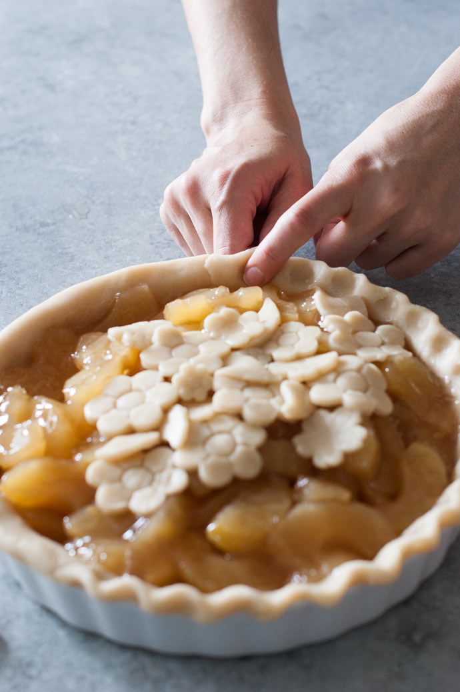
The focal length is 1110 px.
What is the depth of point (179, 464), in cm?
56.3
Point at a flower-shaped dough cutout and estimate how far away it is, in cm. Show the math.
Pixel: (136, 481)
Edge pixels: (89, 485), (187, 473)
Apparent span = sqrt((187 - 89)**2 + (485 - 473)**2) = 99 px
True span ~ 5.0 cm
Depth = focal length * true span / apparent span = 1110 * 5.0 / 99 = 56.1 cm
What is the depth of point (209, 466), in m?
0.56
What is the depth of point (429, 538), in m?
0.55
